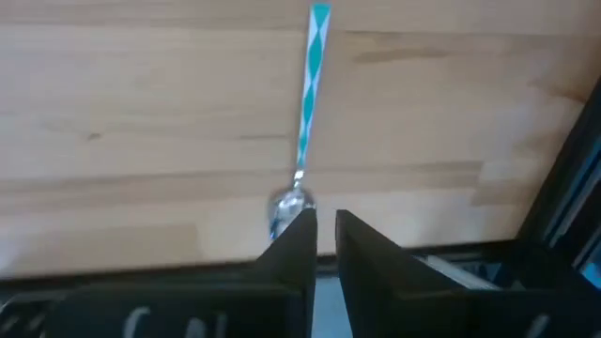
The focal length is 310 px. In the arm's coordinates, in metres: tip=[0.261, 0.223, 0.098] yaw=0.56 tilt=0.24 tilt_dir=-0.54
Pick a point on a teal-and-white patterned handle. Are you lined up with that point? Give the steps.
Teal-and-white patterned handle: pixel (312, 60)
Where the gripper would land: (297, 105)
Offset right in the image ≈ 0.009 m
Offset up in the image ≈ 0.028 m
Image right, in the arm's axes = (cos(yaw), sin(yaw)) = (cos(0.56), sin(0.56)) = (0.847, 0.531)
Image up, in the arm's axes = (-sin(yaw), cos(yaw)) = (-0.531, 0.847)
Move = offset right × image right + offset up × image up = 0.009 × (0.847, 0.531) + 0.028 × (-0.531, 0.847) = (-0.007, 0.028) m
New position = tip + move = (0.261, 0.223) + (-0.007, 0.028) = (0.254, 0.251) m
Distance to move = √((-0.007)² + 0.028²) = 0.029 m
Lined up (within 0.02 m)? 0.029 ≥ 0.02, so no
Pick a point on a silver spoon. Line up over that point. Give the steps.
Silver spoon: pixel (293, 200)
Where the gripper would land: (297, 105)
Offset right in the image ≈ -0.003 m
Offset up in the image ≈ -0.077 m
Image right, in the arm's axes = (cos(yaw), sin(yaw)) = (cos(0.56), sin(0.56)) = (0.847, 0.531)
Image up, in the arm's axes = (-sin(yaw), cos(yaw)) = (-0.531, 0.847)
Move = offset right × image right + offset up × image up = -0.003 × (0.847, 0.531) + (-0.077) × (-0.531, 0.847) = (0.038, -0.067) m
New position = tip + move = (0.261, 0.223) + (0.038, -0.067) = (0.299, 0.156) m
Distance to move = √(0.038² + (-0.067)²) = 0.077 m
Lined up before moving (within 0.02 m)? 0.077 ≥ 0.02, so no
